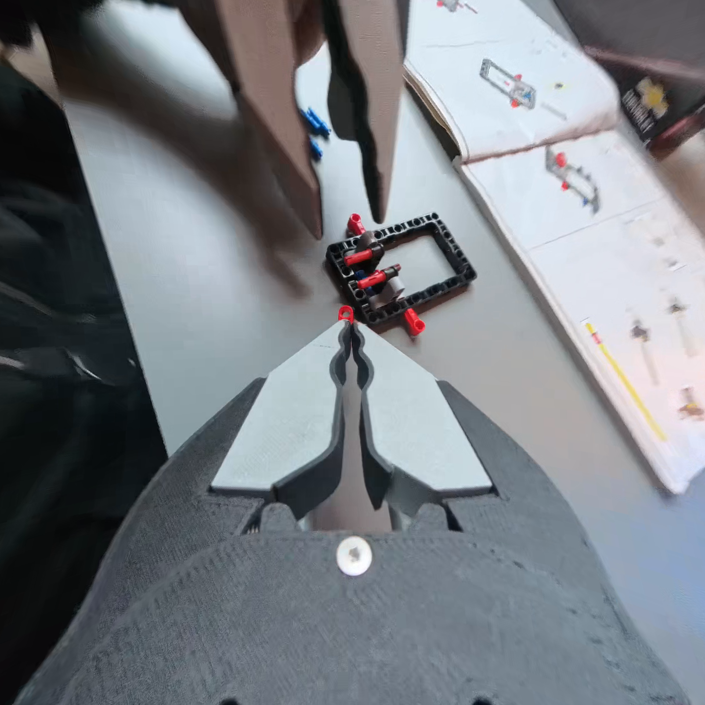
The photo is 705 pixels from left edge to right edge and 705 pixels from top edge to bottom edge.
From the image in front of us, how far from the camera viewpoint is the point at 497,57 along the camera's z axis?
10.94 inches

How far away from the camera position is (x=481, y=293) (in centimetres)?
20.4

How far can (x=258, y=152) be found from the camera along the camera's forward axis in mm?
198

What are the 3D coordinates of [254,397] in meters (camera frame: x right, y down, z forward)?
(-0.029, 0.014, 0.088)

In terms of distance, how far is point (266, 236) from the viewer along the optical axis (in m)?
0.183

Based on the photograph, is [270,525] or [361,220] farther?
[361,220]

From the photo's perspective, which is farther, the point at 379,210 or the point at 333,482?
the point at 379,210

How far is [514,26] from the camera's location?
30.0 cm

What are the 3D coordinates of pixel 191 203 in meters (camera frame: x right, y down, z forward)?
(-0.097, -0.089, 0.178)

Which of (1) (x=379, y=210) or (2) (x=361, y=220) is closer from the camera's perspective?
(1) (x=379, y=210)

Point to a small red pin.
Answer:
(345, 313)

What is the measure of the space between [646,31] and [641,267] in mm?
238

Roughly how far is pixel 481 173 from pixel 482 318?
0.397 feet

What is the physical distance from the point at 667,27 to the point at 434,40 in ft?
0.679

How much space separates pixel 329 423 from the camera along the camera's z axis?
80 mm

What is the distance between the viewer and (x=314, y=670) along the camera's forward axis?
38mm

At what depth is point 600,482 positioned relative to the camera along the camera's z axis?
180mm

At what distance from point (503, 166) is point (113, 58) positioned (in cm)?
28.4
